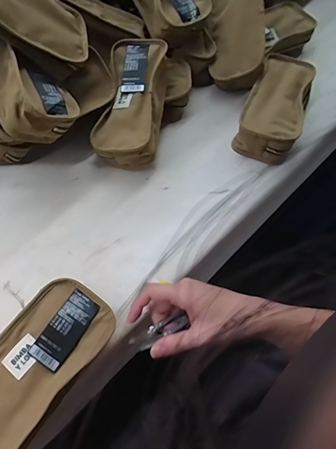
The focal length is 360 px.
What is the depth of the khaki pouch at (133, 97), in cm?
53.9
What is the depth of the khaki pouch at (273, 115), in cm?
57.2
